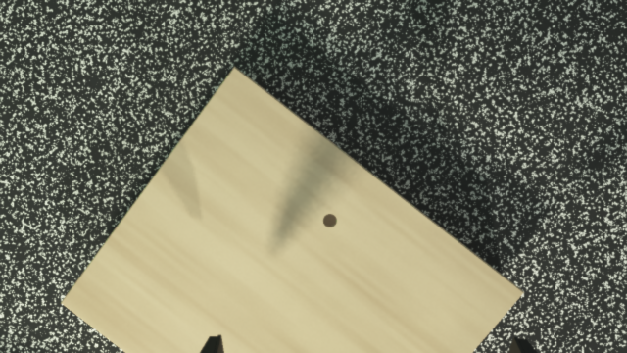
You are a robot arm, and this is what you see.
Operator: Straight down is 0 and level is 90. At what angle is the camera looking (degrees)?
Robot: 5
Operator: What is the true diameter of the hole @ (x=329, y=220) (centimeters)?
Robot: 0.5
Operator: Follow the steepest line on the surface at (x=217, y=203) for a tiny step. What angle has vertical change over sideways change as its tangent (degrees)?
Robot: 0
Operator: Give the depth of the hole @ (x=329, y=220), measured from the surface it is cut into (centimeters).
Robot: 0.4
